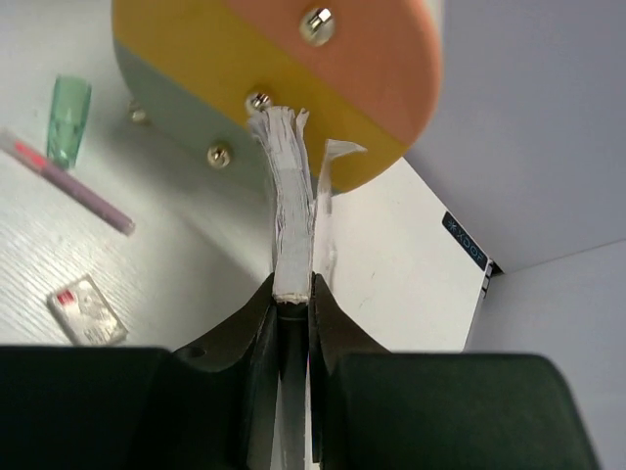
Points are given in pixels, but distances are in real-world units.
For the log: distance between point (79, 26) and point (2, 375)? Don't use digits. Four hundred forty-five millimetres
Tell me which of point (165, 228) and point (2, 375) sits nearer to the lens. Point (2, 375)
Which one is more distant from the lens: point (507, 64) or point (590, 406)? Point (507, 64)
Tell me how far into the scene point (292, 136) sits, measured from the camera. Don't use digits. One hundred eighty millimetres
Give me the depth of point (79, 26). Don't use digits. Three hundred sixty-six millimetres
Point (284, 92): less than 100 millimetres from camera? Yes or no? No
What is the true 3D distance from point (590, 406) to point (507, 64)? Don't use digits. Three hundred eighty-eight millimetres
